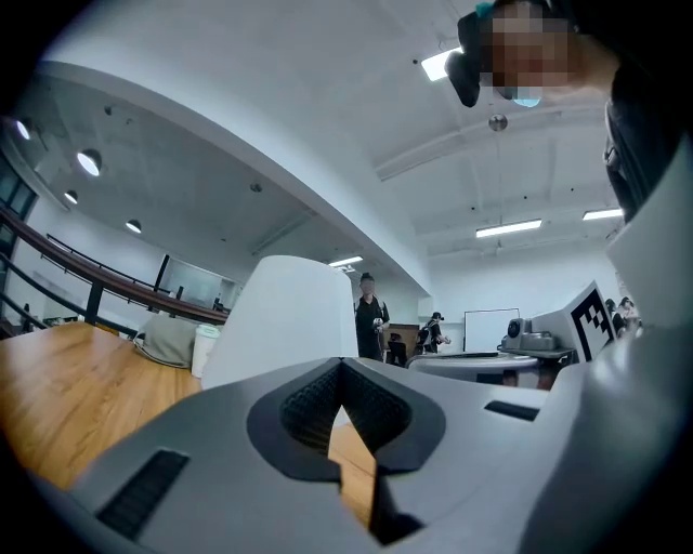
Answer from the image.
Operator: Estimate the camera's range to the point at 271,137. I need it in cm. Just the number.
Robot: 98.2
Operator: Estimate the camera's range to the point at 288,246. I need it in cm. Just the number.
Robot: 338.9
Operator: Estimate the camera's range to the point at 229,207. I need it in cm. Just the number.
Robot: 231.8
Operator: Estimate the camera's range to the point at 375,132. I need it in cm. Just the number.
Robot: 161.9
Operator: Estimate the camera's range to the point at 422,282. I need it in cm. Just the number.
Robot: 318.3
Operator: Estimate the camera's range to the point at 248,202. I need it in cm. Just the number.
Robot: 223.8
